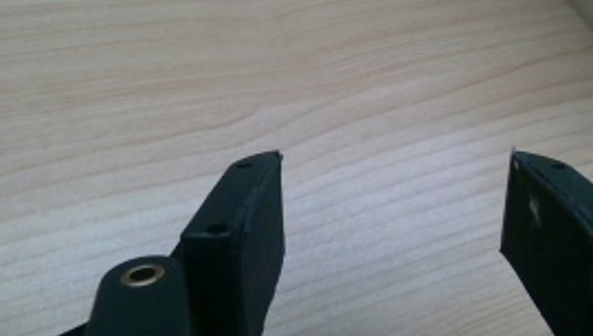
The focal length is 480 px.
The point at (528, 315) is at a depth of 13.7 cm.
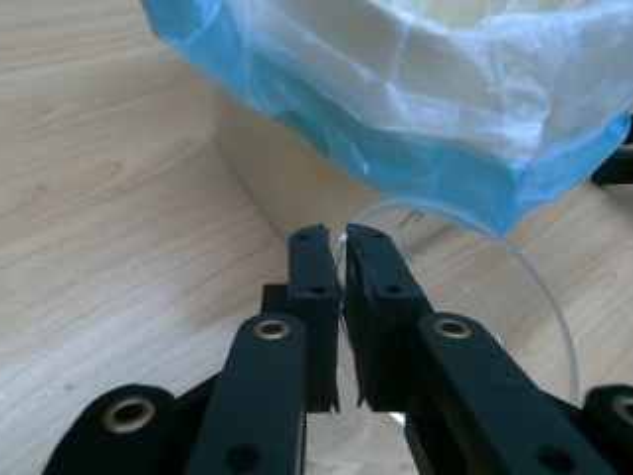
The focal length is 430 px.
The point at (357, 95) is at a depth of 13.4 cm.
